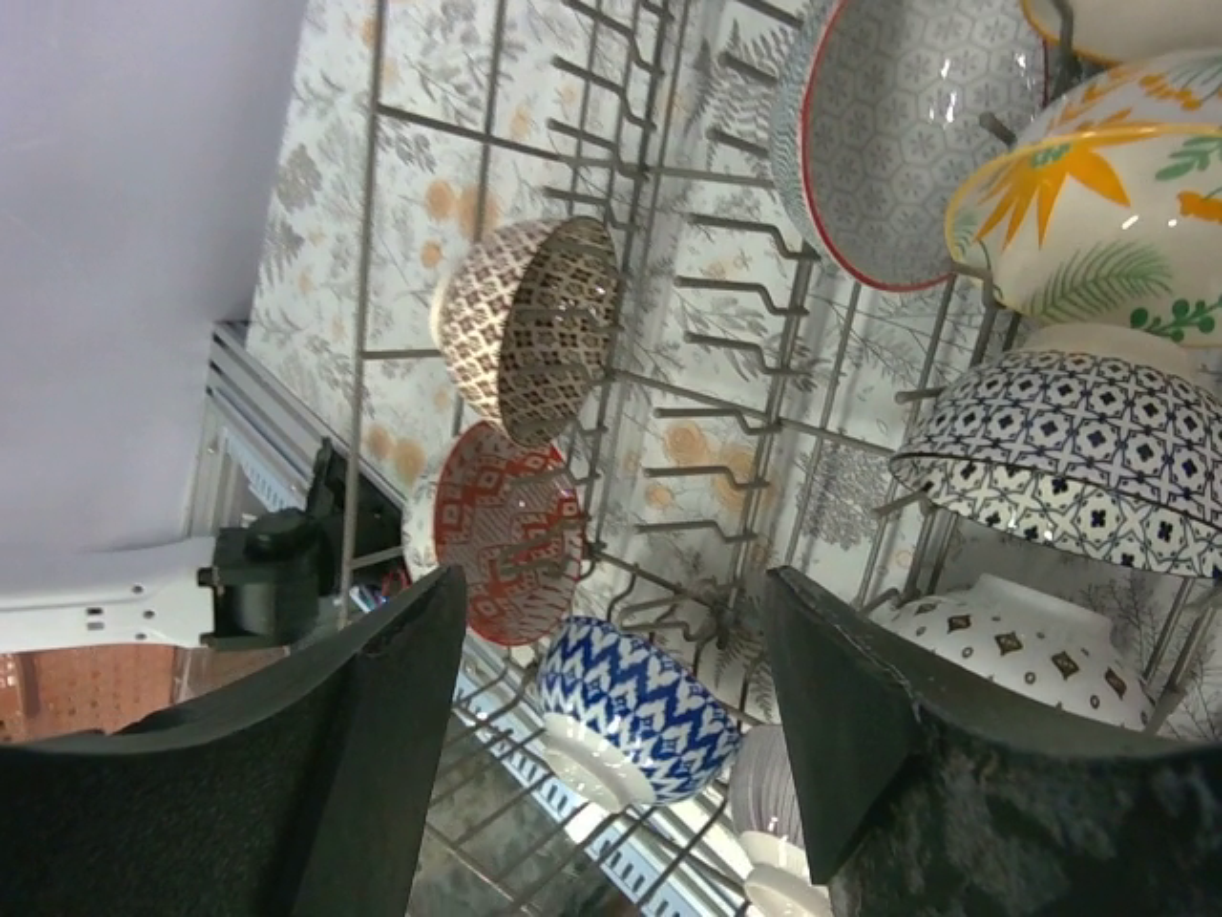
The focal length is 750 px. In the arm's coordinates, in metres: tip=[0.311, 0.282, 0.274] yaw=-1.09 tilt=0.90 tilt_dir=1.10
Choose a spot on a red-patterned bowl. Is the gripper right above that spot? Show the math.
Red-patterned bowl: pixel (493, 507)
Where the gripper would land: (935, 424)
Offset right in the image ≈ -0.221 m
Offset up in the image ≈ -0.055 m
Image right, in the arm's axes = (cos(yaw), sin(yaw)) = (cos(-1.09), sin(-1.09)) = (0.462, -0.887)
Image up, in the arm's axes = (-sin(yaw), cos(yaw)) = (0.887, 0.462)
Move = offset right × image right + offset up × image up = -0.221 × (0.462, -0.887) + (-0.055) × (0.887, 0.462) = (-0.151, 0.171) m
Target = tip + move = (0.311, 0.282) + (-0.151, 0.171) = (0.160, 0.453) m
Distance to move = √((-0.151)² + 0.171²) = 0.228 m
Lined up (within 0.02 m)? 0.228 ≥ 0.02, so no
